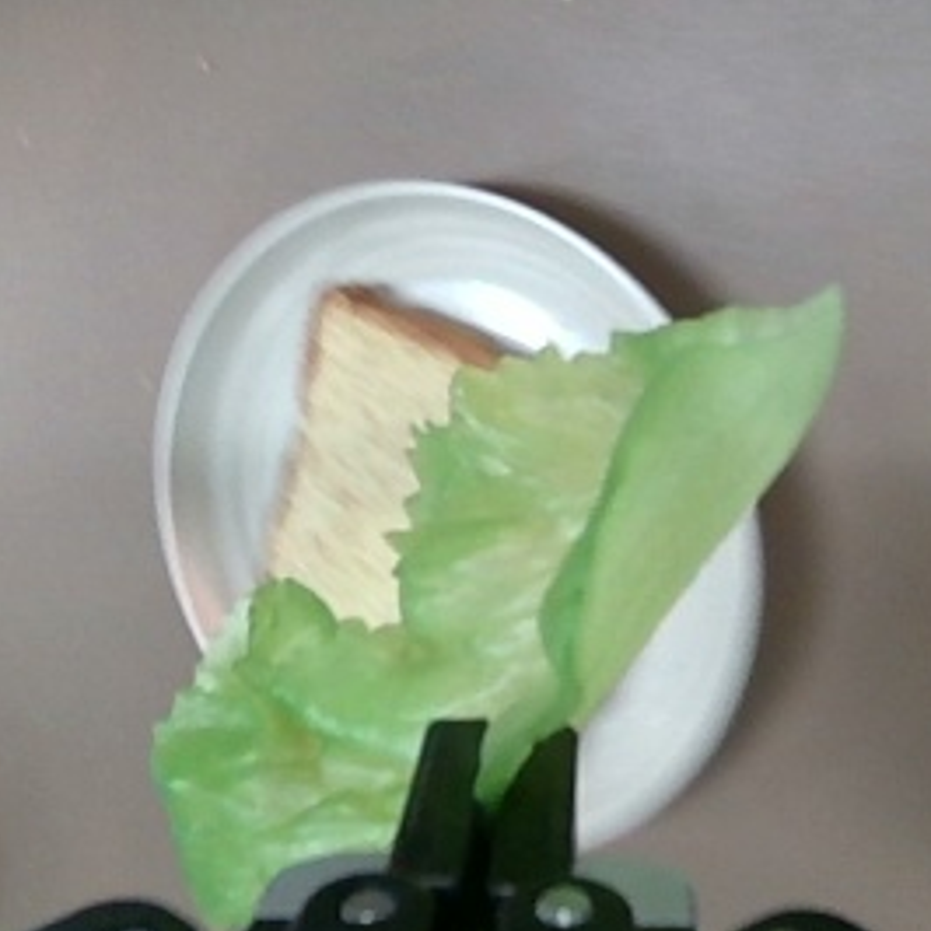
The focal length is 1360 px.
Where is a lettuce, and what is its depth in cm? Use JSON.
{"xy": [582, 481], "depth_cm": 18.8}
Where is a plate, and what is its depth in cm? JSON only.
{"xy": [467, 253], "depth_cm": 39.4}
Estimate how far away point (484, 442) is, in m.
0.197
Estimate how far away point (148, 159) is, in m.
0.457
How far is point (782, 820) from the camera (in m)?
0.387
